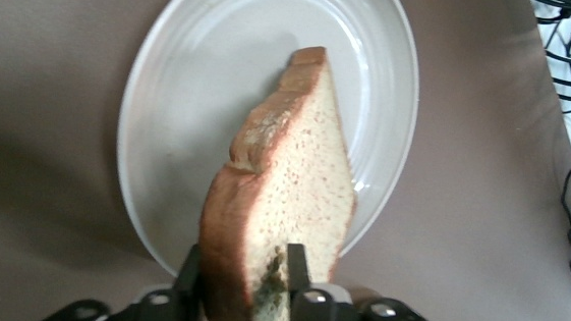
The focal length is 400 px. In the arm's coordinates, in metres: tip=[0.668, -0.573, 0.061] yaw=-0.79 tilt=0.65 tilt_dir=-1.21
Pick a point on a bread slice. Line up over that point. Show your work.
Bread slice: pixel (282, 192)
Spot straight below the gripper: (248, 266)
Error right in the image ~ 0.013 m
Error up in the image ~ 0.035 m
Image right, in the arm's axes = (cos(yaw), sin(yaw)) = (cos(-0.79), sin(-0.79)) = (0.704, -0.710)
Image up, in the arm's axes = (-sin(yaw), cos(yaw)) = (0.710, 0.704)
Move = error right * image right + error up * image up = 0.013 * (0.704, -0.710) + 0.035 * (0.710, 0.704) = (0.034, 0.015) m
New position = tip + move = (0.668, -0.573) + (0.034, 0.015) = (0.702, -0.558) m
Distance to move = sqrt(0.034**2 + 0.015**2) = 0.037 m
Already lined up (within 0.02 m)? 0.037 >= 0.02, so no
